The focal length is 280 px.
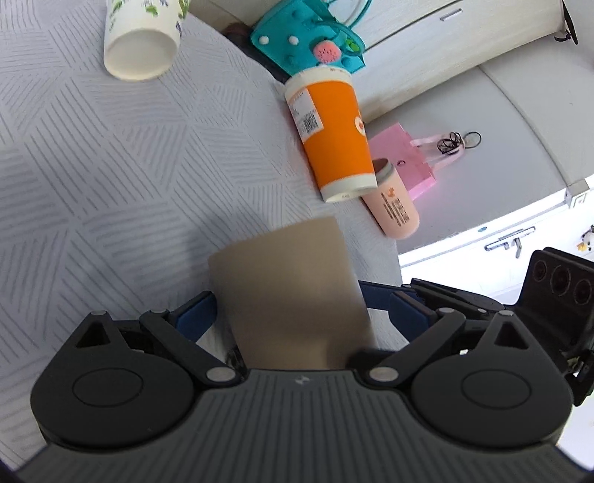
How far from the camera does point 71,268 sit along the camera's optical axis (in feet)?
0.302

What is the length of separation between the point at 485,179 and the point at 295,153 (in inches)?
30.95

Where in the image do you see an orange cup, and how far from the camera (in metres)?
(334, 138), 0.254 metres

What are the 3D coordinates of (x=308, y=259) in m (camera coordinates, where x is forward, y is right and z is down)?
(0.121, 0.004, 0.014)

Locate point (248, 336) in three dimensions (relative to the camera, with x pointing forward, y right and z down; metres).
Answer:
(0.122, -0.024, 0.051)

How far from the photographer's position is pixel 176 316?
3.95 inches

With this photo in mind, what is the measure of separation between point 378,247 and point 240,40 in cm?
64.6

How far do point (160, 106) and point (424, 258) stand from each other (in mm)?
938

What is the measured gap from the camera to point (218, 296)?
5.30 inches

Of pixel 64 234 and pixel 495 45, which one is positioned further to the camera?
pixel 495 45

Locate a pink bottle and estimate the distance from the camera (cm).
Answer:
(395, 208), 35.1 cm

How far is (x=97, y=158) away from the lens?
116 mm

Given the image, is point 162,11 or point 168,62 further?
point 168,62

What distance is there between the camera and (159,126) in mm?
155

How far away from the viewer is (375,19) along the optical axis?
0.696 metres

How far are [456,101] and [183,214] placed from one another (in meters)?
1.161

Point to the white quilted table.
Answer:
(93, 178)

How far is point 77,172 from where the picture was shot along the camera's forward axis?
0.346 ft

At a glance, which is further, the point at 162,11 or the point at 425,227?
the point at 425,227

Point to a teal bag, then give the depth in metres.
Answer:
[312,45], 0.612 metres

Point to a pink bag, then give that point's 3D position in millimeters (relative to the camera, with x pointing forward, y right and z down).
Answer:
[405,156], at (926, 381, -260)

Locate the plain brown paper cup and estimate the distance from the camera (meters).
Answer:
(293,294), 0.117 meters

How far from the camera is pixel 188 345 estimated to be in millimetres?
71
